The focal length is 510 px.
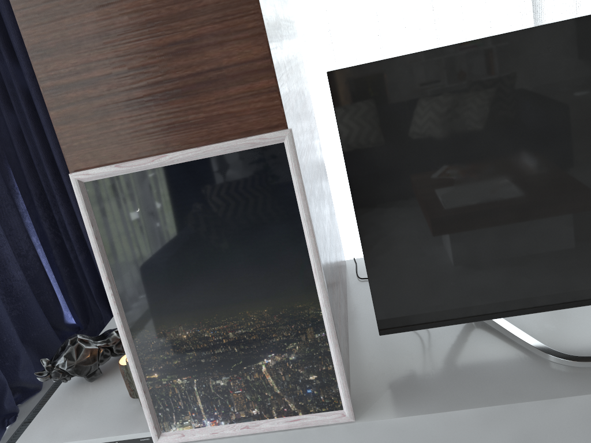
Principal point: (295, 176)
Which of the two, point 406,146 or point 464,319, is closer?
point 406,146

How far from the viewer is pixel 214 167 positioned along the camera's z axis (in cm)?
109

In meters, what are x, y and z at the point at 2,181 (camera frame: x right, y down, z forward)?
(-1.48, 0.03, 2.57)

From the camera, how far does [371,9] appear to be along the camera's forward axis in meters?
2.38

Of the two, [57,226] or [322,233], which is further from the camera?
[57,226]

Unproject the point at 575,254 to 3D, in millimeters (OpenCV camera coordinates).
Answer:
(683, 192, 1245)

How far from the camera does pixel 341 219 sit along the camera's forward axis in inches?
107

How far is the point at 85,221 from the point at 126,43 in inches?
15.8

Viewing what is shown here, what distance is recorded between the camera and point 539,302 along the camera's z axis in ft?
4.22

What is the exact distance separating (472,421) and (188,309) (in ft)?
2.29

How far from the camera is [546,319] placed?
140 centimetres

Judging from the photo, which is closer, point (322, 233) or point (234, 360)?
point (234, 360)

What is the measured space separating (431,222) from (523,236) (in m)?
0.22

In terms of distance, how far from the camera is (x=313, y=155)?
149 centimetres

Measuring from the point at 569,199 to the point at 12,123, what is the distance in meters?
2.53

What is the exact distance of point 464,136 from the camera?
1186mm

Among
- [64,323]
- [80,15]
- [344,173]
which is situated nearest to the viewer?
[80,15]

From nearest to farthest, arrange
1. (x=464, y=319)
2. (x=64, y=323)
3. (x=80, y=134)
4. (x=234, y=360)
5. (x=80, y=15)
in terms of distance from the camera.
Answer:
(x=80, y=15)
(x=80, y=134)
(x=234, y=360)
(x=464, y=319)
(x=64, y=323)

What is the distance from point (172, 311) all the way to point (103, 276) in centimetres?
18

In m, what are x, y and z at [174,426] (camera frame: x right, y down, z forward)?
(-0.30, 0.61, 1.25)

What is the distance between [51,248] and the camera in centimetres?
276

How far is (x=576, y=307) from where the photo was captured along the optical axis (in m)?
1.42

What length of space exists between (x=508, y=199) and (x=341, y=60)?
1.44 metres
